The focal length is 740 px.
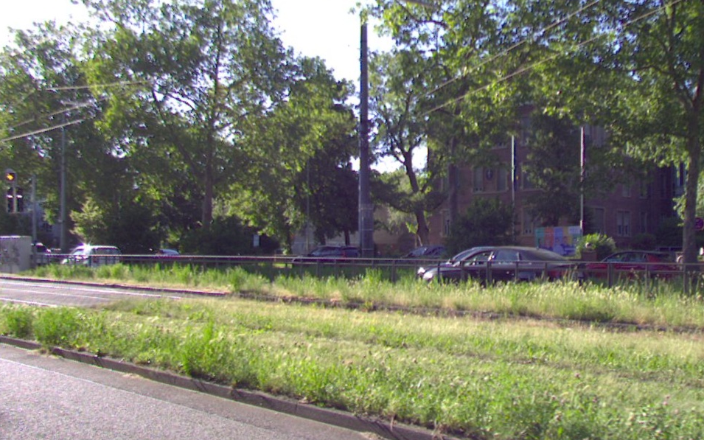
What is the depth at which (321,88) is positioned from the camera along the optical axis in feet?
150

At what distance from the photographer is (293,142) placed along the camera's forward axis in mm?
40693

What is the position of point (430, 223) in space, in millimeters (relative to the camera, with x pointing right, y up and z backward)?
(8473, -423, -77279)

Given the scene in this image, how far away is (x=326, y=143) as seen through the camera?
2256 inches

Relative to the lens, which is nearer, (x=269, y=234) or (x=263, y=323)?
(x=263, y=323)

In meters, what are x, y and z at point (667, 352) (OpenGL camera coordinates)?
(3.89, -1.59, -8.73)

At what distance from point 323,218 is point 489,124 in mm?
31201

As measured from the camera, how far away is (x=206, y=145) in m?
43.3

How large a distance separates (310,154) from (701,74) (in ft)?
97.8

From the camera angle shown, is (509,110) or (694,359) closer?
(694,359)

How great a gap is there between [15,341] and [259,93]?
120 feet

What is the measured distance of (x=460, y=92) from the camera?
29.0 metres

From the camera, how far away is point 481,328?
12.0 metres

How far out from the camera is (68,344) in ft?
33.8

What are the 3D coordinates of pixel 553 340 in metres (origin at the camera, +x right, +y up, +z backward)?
(2.79, -1.61, -9.90)

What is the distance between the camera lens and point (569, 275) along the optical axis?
13252 millimetres

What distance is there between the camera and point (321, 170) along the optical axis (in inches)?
2207

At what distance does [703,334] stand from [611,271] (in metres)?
3.04

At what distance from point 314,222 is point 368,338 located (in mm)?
46255

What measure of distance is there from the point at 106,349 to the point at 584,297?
7.85 m

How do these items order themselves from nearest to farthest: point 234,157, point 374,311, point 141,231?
1. point 374,311
2. point 234,157
3. point 141,231

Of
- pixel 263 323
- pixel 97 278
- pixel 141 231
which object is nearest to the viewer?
pixel 263 323
